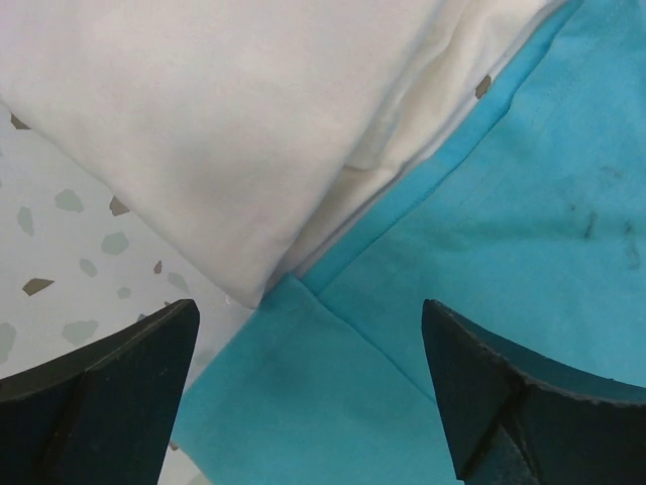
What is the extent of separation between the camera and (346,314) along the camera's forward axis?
0.614 ft

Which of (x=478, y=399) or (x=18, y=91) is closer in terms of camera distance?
(x=478, y=399)

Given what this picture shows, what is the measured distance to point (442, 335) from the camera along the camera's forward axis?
0.124 metres

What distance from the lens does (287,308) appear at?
0.189 m

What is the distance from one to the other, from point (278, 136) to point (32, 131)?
153 mm

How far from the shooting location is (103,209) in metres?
0.202

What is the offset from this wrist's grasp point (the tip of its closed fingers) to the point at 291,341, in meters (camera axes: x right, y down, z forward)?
(-0.010, 0.022, 0.042)

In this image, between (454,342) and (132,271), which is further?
(132,271)

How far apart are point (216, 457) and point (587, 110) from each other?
0.240 meters

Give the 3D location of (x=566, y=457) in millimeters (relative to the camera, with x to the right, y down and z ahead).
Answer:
(38, 34, 62)

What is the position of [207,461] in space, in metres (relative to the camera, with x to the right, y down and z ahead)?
(-0.062, 0.110, 0.198)

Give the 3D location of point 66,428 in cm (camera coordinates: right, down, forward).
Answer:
(-5.0, 3.5, 7.4)

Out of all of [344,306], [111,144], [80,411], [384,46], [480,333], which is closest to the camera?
[80,411]

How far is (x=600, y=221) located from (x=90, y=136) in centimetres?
22.1

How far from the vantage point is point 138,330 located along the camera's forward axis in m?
0.110

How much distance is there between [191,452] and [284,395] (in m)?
0.059

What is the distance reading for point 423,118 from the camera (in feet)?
0.560

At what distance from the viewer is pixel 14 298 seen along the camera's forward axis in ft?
0.689

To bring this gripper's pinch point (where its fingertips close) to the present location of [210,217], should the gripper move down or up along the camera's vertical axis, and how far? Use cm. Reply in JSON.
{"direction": "up", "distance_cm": 3.5}

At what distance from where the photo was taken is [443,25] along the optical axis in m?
0.152

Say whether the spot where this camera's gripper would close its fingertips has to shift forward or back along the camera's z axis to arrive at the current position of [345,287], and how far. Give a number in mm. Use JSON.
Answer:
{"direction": "forward", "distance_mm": 38}

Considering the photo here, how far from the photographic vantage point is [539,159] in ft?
0.570

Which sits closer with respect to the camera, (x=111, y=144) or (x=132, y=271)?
(x=111, y=144)

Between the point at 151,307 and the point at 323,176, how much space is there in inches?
4.66

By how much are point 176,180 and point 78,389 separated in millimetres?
95

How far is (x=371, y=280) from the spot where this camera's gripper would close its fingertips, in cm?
4.7

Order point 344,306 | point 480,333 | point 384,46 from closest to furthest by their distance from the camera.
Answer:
point 480,333 < point 384,46 < point 344,306
